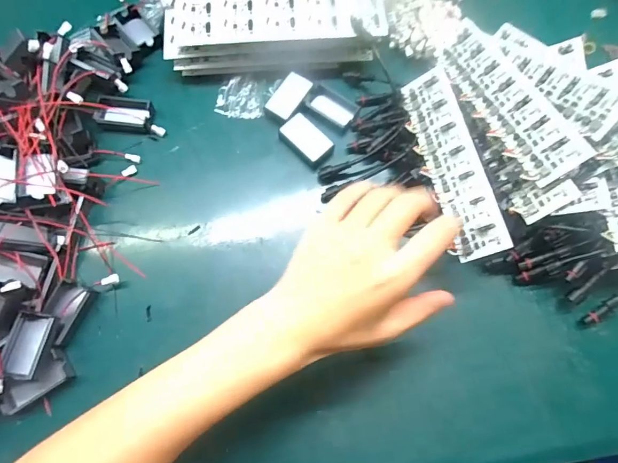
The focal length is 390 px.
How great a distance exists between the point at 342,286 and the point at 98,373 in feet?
0.795

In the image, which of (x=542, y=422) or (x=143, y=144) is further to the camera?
(x=143, y=144)

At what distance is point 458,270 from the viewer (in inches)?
14.49

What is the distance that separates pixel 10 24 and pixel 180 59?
442mm

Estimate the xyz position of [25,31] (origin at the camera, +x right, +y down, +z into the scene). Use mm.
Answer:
(-470, -333, 652)

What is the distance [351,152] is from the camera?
397 mm

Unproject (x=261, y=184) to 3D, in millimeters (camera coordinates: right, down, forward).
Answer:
(-47, -48, 394)

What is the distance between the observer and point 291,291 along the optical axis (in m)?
0.257

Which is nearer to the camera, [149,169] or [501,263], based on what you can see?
[501,263]

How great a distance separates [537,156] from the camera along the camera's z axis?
1.002 feet

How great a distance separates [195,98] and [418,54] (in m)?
0.243

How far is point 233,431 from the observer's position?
31.5 centimetres

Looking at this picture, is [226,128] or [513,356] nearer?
[513,356]

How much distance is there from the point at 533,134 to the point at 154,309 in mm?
353

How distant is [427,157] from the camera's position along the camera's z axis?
352 mm

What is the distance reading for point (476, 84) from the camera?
1.149ft

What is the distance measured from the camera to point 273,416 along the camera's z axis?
326 millimetres

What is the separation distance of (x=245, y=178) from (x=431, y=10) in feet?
0.847

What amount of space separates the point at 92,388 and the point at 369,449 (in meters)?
0.242

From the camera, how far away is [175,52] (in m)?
0.397

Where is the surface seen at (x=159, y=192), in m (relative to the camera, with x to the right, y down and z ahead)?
(-0.147, -0.039, 0.386)
